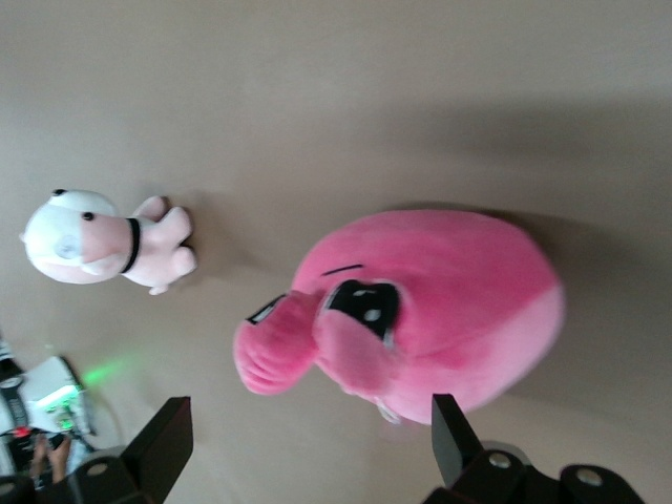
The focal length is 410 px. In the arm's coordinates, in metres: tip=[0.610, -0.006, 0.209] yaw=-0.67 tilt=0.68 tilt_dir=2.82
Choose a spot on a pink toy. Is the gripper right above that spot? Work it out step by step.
Pink toy: pixel (429, 310)
Where the gripper would land: (355, 364)
Error right in the image ≈ 0.017 m
Error up in the image ≈ 0.016 m
Image right, in the arm's axes = (cos(yaw), sin(yaw)) = (cos(-0.67), sin(-0.67)) = (0.784, -0.621)
Image up, in the arm's axes = (-sin(yaw), cos(yaw)) = (0.621, 0.784)
Move = error right × image right + error up × image up = 0.017 × (0.784, -0.621) + 0.016 × (0.621, 0.784) = (0.023, 0.002) m
Target = tip + move = (0.610, -0.006) + (0.023, 0.002) = (0.633, -0.004) m
Length of the move = √(0.023² + 0.002²) = 0.023 m
Lined up (within 0.02 m)? 0.023 ≥ 0.02, so no
